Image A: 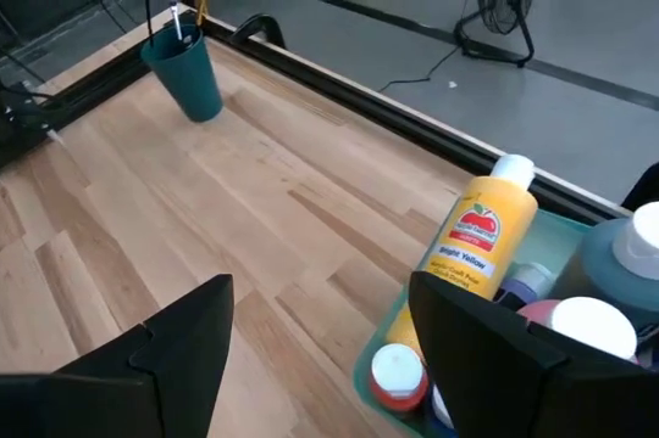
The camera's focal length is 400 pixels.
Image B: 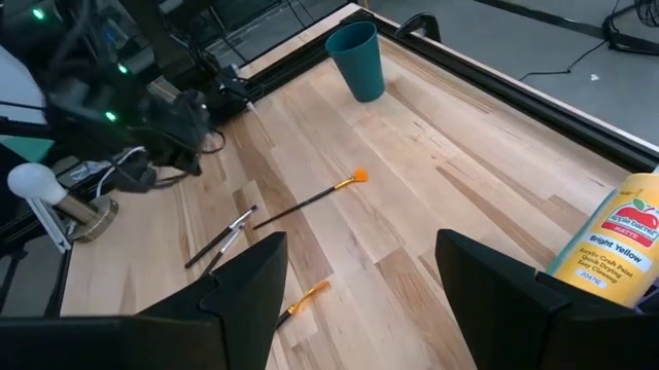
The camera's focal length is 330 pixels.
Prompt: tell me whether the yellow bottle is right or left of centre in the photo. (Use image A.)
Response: right

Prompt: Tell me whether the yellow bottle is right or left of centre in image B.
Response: right

